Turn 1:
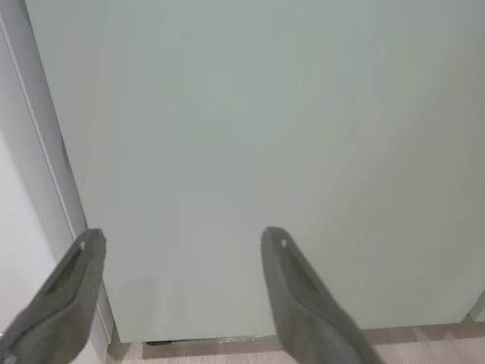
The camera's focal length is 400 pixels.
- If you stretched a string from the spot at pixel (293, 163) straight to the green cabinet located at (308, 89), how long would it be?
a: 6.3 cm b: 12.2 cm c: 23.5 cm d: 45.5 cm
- a
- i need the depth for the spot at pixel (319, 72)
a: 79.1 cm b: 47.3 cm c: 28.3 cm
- c
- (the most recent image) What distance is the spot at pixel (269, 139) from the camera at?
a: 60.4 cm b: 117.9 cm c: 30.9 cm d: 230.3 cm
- c
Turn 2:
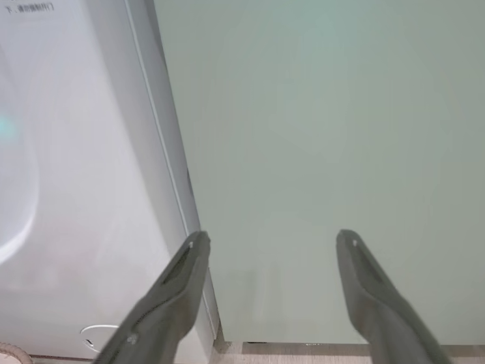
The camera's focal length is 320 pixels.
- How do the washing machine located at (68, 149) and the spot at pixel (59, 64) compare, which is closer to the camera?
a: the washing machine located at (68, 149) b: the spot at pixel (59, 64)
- b
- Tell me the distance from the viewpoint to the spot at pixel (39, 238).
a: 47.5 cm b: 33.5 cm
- b
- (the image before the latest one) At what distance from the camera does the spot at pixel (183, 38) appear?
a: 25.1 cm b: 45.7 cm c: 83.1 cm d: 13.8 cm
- a
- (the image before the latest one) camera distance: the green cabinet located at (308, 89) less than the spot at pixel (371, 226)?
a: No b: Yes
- b
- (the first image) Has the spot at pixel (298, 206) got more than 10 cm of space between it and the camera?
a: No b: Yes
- b
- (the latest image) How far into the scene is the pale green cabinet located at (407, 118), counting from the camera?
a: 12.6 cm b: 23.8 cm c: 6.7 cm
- b
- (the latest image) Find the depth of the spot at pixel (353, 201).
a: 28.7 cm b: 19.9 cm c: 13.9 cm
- a
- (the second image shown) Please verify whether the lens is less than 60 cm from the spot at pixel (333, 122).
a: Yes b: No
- a
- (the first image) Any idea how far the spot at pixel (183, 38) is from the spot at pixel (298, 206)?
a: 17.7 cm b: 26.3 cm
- a
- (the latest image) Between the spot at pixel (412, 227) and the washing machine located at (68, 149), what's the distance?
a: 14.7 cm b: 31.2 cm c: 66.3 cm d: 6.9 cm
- b
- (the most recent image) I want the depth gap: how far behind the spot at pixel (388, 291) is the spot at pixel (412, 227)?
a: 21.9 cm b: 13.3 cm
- a
